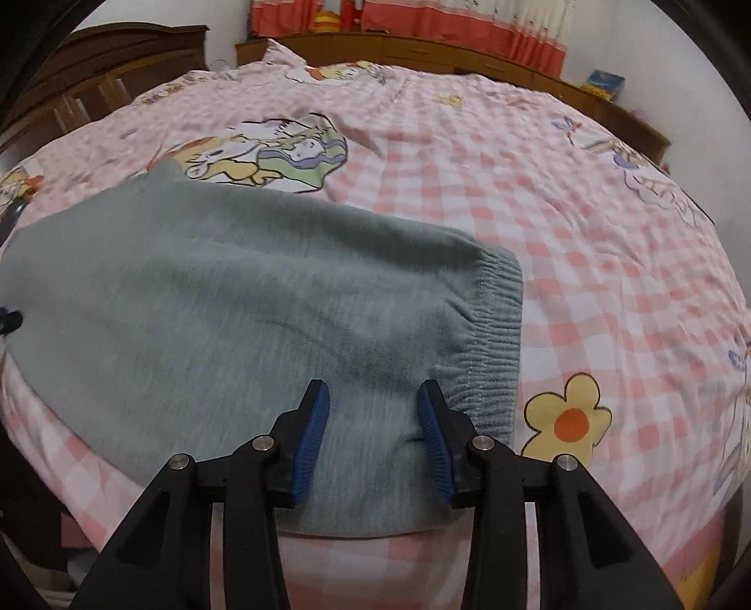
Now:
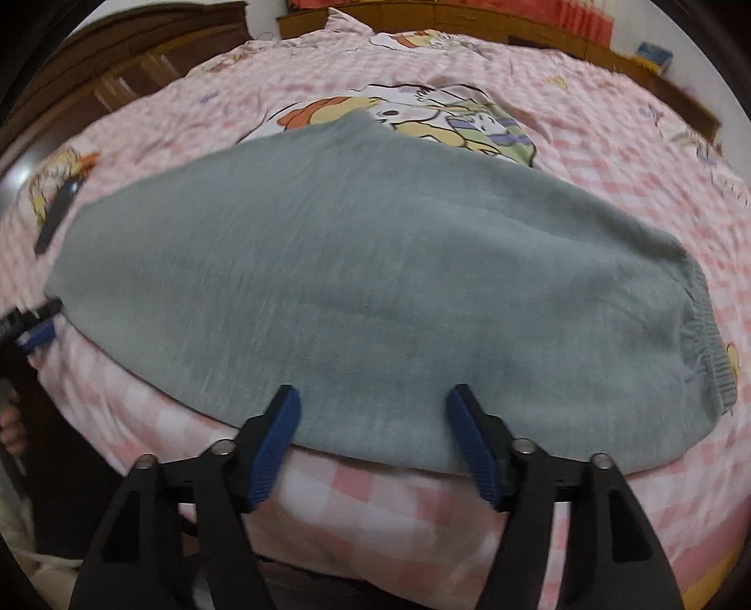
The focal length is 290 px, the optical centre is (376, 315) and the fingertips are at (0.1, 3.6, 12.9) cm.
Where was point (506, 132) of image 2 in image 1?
[318, 154]
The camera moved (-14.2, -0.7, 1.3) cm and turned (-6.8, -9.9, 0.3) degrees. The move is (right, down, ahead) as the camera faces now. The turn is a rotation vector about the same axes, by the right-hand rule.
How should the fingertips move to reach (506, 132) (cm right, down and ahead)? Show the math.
Match in image 1: (318, 154)
Lens distortion: too large to triangulate
Depth ≈ 22.0 cm
Right of the camera ≈ 12.7 cm
Down from the camera ≈ -17.9 cm
Offset = (right, down, depth) - fingertips = (12.7, -17.9, 22.0) - (0.1, 3.6, 12.9) = (12.6, -21.5, 9.1) cm
Would the fingertips close on that exact spot? no
